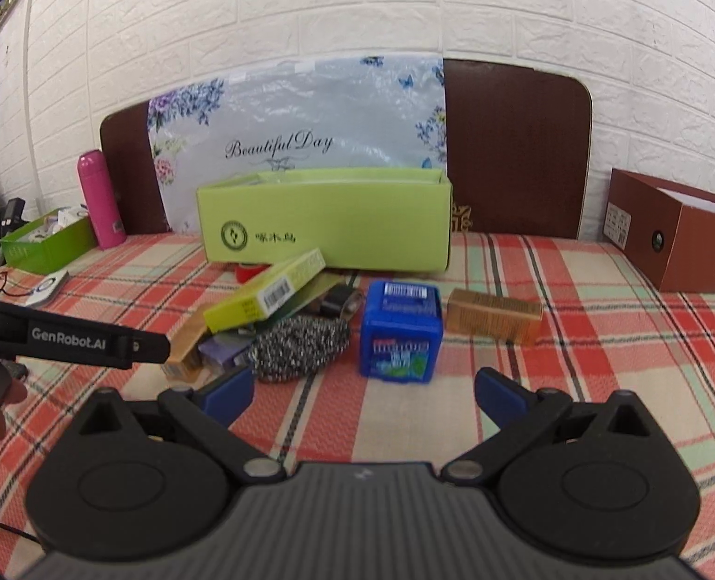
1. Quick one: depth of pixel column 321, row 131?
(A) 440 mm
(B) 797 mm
A
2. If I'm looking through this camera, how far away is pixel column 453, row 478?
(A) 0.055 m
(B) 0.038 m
A
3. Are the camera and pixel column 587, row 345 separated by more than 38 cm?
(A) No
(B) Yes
A
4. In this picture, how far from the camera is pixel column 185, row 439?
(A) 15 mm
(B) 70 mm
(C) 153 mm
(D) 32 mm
B
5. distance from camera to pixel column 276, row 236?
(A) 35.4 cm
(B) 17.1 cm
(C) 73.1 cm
A
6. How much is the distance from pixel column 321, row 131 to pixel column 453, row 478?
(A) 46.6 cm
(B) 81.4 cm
A
